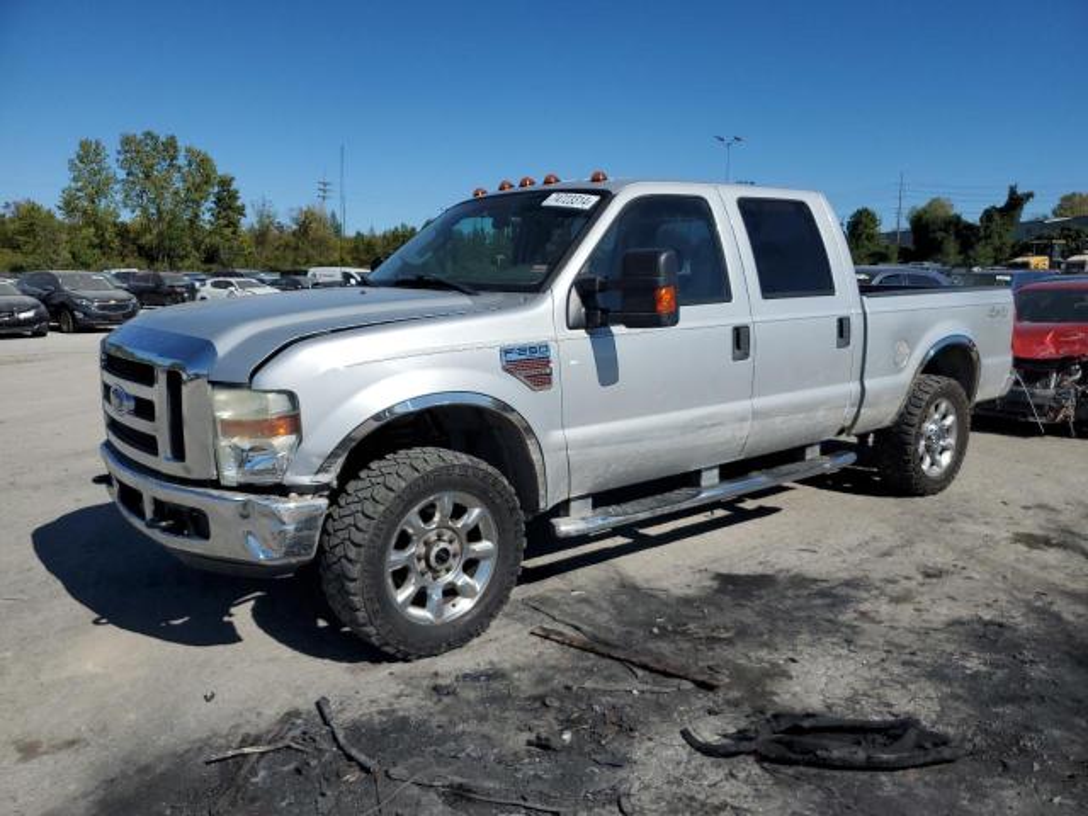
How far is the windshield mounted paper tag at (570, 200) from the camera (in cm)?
456.2
